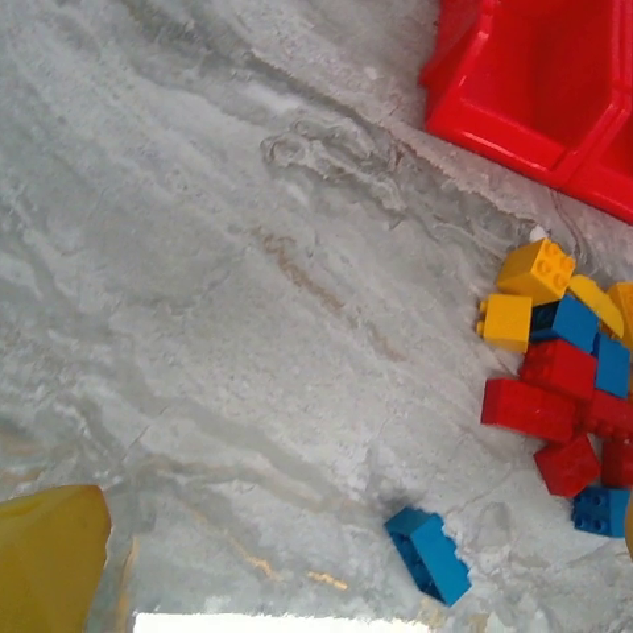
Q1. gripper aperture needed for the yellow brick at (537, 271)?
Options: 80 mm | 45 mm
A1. 45 mm

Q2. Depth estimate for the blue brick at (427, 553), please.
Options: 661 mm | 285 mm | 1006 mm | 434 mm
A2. 285 mm

